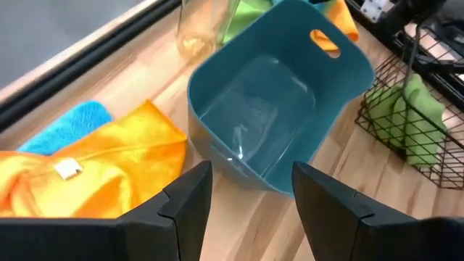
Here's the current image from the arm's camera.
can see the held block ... NO
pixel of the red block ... not in frame
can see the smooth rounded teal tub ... YES
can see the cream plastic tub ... NO
